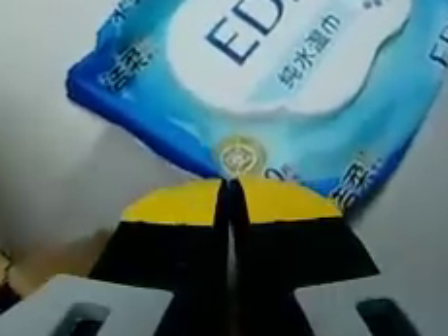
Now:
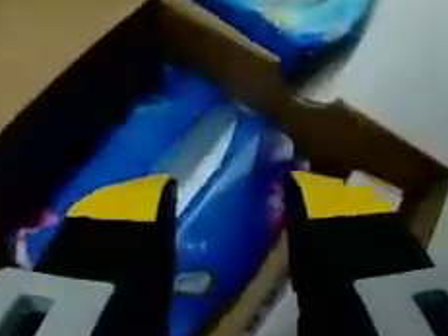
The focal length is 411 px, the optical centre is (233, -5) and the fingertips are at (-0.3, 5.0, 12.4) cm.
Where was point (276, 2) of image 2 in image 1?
[251, 126]
